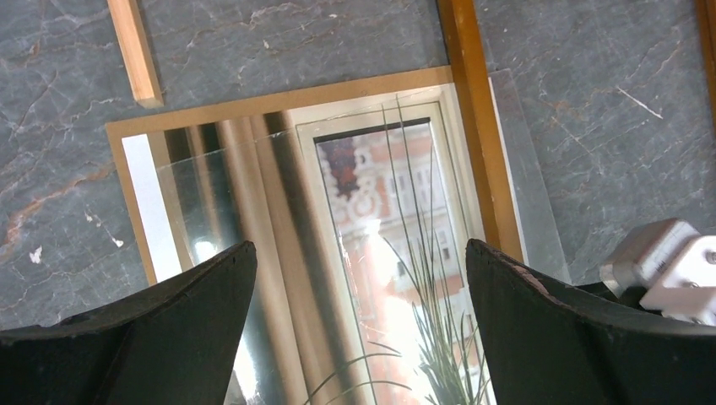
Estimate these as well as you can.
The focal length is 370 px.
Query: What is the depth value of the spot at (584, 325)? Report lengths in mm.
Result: 69 millimeters
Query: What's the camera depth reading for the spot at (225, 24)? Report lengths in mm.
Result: 269 millimeters
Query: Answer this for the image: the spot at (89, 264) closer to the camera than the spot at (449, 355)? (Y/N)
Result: Y
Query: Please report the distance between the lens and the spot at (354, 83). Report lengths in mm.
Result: 292 millimeters
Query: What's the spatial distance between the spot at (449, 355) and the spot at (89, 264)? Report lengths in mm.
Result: 283 millimeters
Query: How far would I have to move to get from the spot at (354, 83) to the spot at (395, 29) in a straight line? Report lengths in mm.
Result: 63 millimeters
